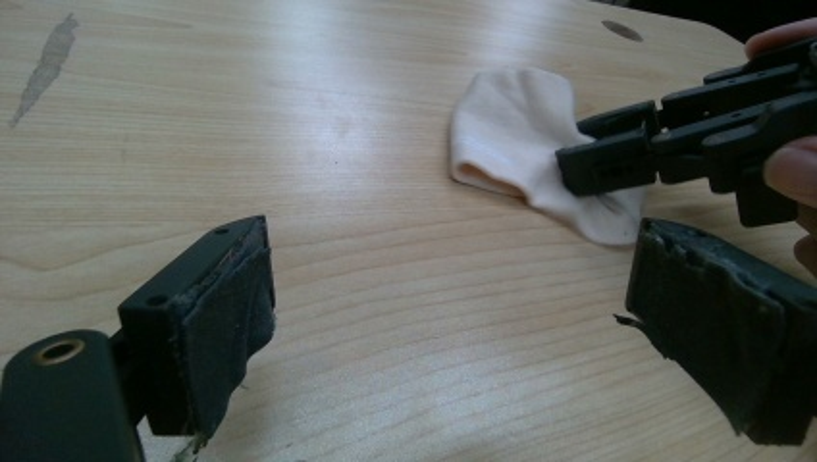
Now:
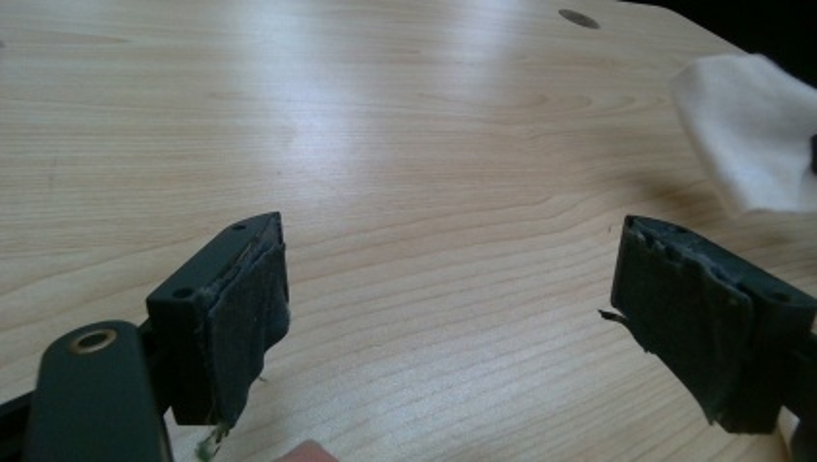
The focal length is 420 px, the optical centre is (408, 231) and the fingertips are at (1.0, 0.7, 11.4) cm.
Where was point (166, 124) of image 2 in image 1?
[227, 108]
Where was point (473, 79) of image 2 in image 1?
[518, 84]
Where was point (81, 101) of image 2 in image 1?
[150, 81]
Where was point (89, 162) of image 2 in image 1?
[158, 140]
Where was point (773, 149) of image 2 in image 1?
out of view
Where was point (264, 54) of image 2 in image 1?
[319, 47]
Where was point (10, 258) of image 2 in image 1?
[89, 227]
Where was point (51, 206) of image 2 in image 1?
[124, 180]
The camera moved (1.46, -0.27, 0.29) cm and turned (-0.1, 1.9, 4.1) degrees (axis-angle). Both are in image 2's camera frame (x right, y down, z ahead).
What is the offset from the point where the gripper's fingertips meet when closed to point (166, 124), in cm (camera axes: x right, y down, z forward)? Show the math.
In image 1: (227, 108)
Lens distortion: small
Corrected for the turn = (227, 108) rotated by (0.1, -1.9, -4.1) degrees = (202, 119)
Disparity in x = 202 - 166 = 36 px
Pixels from centre = 202 - 408 = -206 px
Depth = (focal length * move right - pixels from centre * move ahead) / disparity = (420 * 1.46 - (-206) * 0.29) / 36 = (613.2 - (-59.74)) / 36 = 672.94 / 36 = 18.7 cm
Right of the camera = (x - centre x) * depth / focal length = (166 - 408) * 18.7 / 420 = -10.8 cm
Down from the camera = (y - centre y) * depth / focal length = (124 - 231) * 18.7 / 420 = -4.8 cm
From the fingertips = (right, down, depth) - fingertips = (-10.8, -4.8, 18.7) - (1.0, 0.7, 11.4) = (-11.8, -5.5, 7.3) cm
Would closing now pinch that exact spot? no
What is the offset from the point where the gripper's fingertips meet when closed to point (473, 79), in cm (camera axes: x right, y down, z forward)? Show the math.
In image 1: (518, 84)
Lens distortion: small
Corrected for the turn = (518, 84) rotated by (0.1, -1.9, -4.1) degrees = (493, 77)
Disparity in x = 493 - 473 = 20 px
Pixels from centre = 493 - 408 = 85 px
Depth = (focal length * move right - pixels from centre * move ahead) / disparity = (420 * 1.46 - 85 * 0.29) / 20 = (613.2 - 24.65) / 20 = 588.55 / 20 = 29.4 cm
Right of the camera = (x - centre x) * depth / focal length = (473 - 408) * 29.4 / 420 = 4.5 cm
Down from the camera = (y - centre y) * depth / focal length = (79 - 231) * 29.4 / 420 = -10.6 cm
From the fingertips = (right, down, depth) - fingertips = (4.5, -10.6, 29.4) - (1.0, 0.7, 11.4) = (3.5, -11.3, 18.0) cm
Would closing now pinch that exact spot? no
